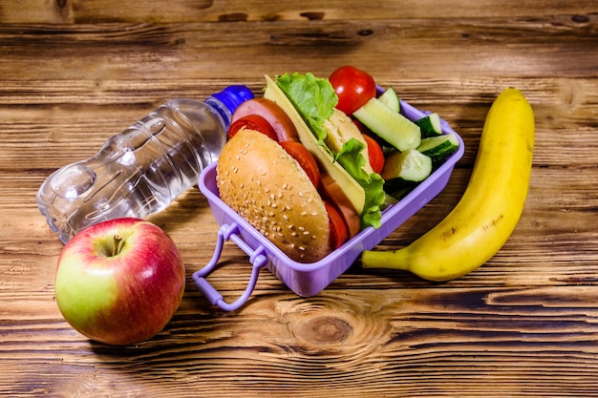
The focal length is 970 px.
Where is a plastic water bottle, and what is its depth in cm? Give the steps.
Location: (141, 164)
Edge pixels: (48, 221), (252, 95)
Size in the image = √((252 − 48)² + (221 − 95)²) = 240 px
Real size ≈ 16.8 cm
Depth = focal length × real size ÷ size in the image = 970 × 16.8 ÷ 240 = 67.9 cm
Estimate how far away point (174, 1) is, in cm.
82.0
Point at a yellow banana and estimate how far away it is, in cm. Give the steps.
Location: (478, 200)
Edge pixels: (424, 277), (533, 115)
Size in the image = √((533 − 424)² + (277 − 115)²) = 195 px
Real size ≈ 12.5 cm
Depth = focal length × real size ÷ size in the image = 970 × 12.5 ÷ 195 = 62.2 cm
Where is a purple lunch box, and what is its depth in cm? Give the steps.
Location: (331, 262)
Edge pixels: (193, 278), (462, 154)
Size in the image = √((462 − 193)² + (278 − 154)²) = 296 px
Real size ≈ 18.3 cm
Depth = focal length × real size ÷ size in the image = 970 × 18.3 ÷ 296 = 60.0 cm
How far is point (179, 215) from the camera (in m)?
0.66
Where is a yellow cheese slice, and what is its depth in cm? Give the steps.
Location: (316, 148)
Edge pixels: (266, 75), (363, 206)
Size in the image = √((363 − 266)² + (206 − 75)²) = 163 px
Real size ≈ 9.7 cm
Depth = focal length × real size ÷ size in the image = 970 × 9.7 ÷ 163 = 57.7 cm
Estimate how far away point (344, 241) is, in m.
0.58
